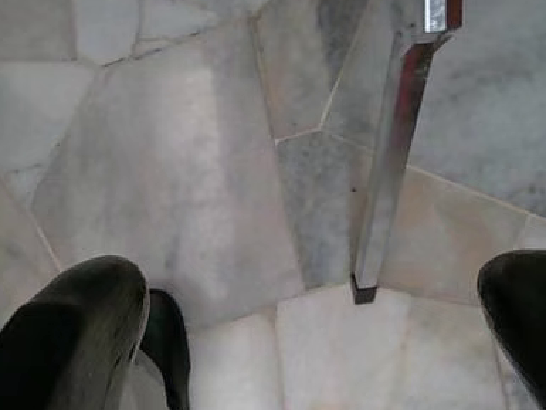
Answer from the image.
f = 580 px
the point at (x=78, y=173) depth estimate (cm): 66
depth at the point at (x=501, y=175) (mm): 682
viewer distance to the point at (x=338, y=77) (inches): 26
